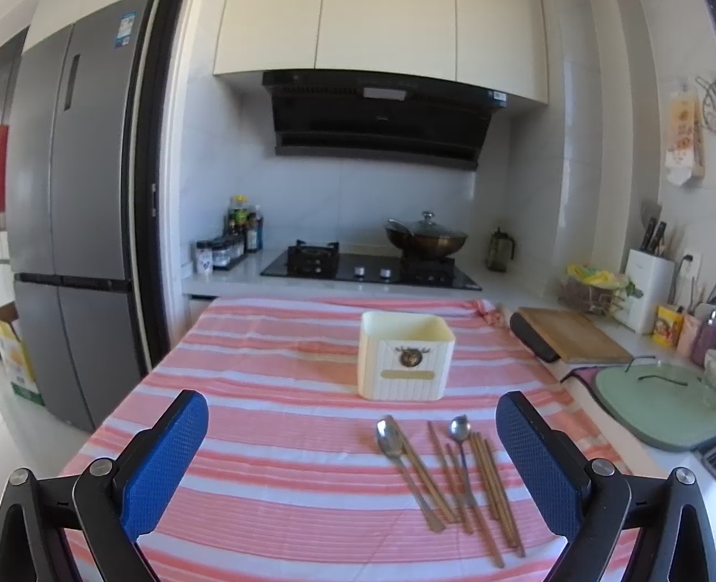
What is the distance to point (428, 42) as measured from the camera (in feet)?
3.150

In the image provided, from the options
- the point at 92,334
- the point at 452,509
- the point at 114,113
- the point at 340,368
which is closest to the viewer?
the point at 452,509

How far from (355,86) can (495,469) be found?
118.2cm

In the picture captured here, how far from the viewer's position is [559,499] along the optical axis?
6.4 cm

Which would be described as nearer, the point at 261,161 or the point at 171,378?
the point at 171,378

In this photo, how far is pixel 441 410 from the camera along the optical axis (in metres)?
0.568

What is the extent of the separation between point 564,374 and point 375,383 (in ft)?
1.351

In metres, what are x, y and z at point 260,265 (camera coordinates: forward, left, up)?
(1.231, 0.358, 0.095)

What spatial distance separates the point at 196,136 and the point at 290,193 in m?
0.565

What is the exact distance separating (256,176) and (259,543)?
1.459 m

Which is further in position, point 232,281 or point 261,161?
point 261,161

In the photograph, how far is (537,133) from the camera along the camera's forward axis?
3.718ft

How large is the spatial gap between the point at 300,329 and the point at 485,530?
25.04 inches

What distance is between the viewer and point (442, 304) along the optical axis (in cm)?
98.8

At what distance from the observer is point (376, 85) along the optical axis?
3.372 feet

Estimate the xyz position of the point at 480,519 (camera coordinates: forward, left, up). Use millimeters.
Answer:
(337, -154, -282)

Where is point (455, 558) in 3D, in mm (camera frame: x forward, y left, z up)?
(282, -110, -295)

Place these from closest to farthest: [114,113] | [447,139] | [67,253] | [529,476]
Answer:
[529,476] < [114,113] < [67,253] < [447,139]

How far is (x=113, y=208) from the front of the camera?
871 mm

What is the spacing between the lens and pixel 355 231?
60.57 inches

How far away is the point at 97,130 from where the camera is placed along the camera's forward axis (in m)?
0.793

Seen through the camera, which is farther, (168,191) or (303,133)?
(303,133)

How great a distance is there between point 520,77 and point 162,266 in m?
1.398
